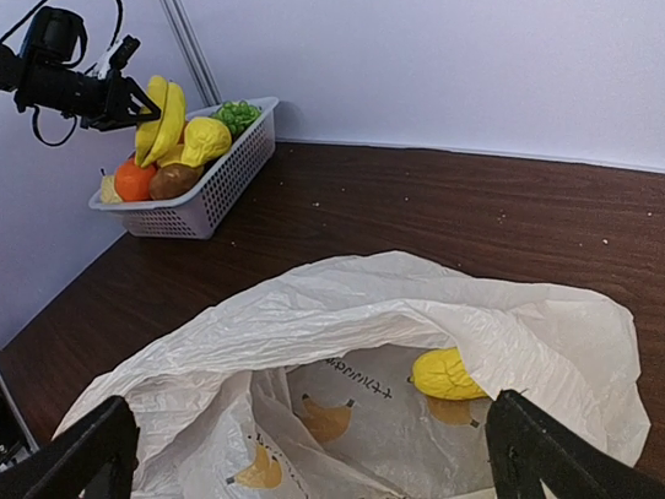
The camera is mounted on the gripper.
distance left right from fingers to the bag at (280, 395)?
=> left 2.8 cm
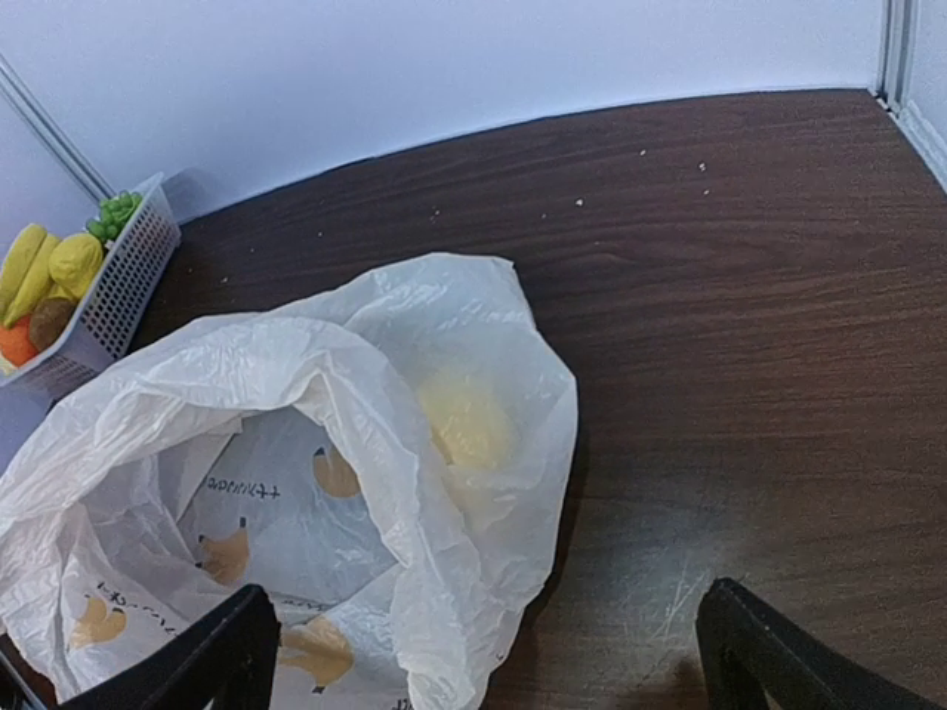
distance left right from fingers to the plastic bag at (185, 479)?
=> left 25.3 cm
